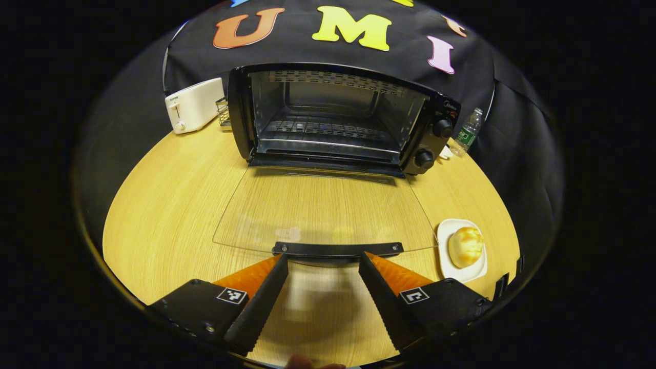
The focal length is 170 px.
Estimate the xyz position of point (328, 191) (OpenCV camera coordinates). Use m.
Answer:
(0.001, 0.005, 0.244)

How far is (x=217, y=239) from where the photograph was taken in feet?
0.557

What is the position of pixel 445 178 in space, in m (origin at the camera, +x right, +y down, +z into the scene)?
(0.269, -0.026, 0.305)

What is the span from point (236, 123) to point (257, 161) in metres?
0.077

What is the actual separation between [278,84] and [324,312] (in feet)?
1.423

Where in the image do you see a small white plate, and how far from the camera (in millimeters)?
(444,255), 173 millimeters

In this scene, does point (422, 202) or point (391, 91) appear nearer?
point (391, 91)

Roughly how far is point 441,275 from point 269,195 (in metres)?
0.287

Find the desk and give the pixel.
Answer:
[168, 195]

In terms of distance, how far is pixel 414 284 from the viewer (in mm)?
80

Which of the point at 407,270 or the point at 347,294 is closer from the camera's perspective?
the point at 407,270

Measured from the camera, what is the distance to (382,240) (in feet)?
0.642

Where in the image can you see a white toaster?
(193, 104)

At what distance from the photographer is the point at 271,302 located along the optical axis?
88 mm

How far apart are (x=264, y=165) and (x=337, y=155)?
115 mm

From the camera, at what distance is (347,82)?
16.1 cm

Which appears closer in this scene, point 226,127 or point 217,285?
point 217,285

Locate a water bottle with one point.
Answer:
[467,137]

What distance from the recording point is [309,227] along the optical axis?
0.201 m

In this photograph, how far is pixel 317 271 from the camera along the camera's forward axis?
0.537 feet

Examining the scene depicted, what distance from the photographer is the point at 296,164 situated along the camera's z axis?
0.245 m
